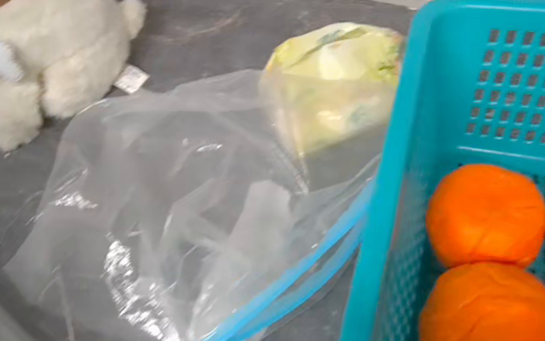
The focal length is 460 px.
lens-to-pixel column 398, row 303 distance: 24.2 cm
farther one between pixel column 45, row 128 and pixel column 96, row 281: Pixel column 45, row 128
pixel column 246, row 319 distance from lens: 26.1 cm
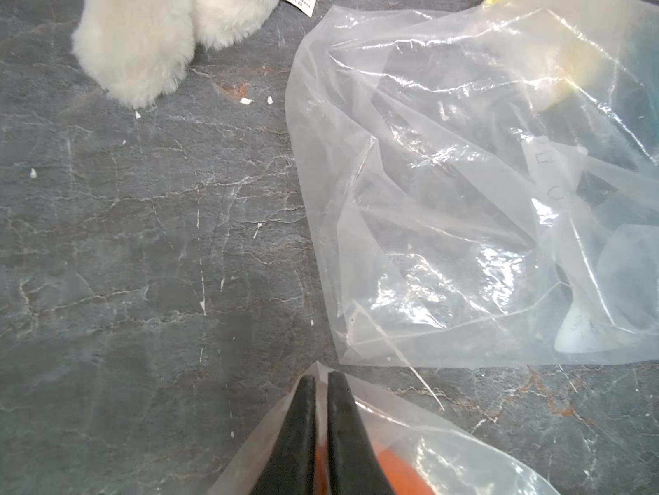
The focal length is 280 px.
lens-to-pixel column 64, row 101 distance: 13.8 cm
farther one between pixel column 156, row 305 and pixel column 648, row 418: Pixel column 648, row 418
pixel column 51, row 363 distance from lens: 11.3 cm
